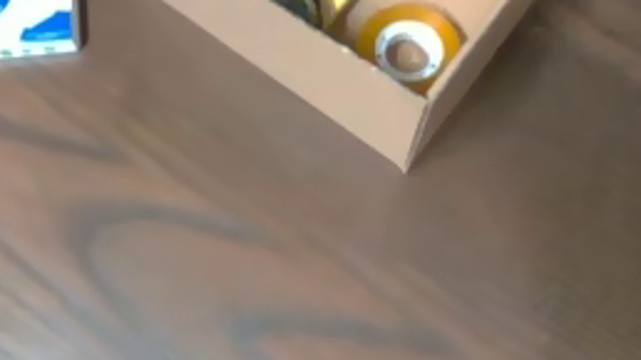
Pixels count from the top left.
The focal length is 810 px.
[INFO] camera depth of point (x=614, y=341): 405mm
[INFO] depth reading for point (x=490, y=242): 419mm
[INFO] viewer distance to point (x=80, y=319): 406mm
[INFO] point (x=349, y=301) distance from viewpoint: 410mm
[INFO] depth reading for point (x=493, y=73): 447mm
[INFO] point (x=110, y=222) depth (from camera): 420mm
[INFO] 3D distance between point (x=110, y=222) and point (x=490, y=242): 197mm
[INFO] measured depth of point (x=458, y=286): 412mm
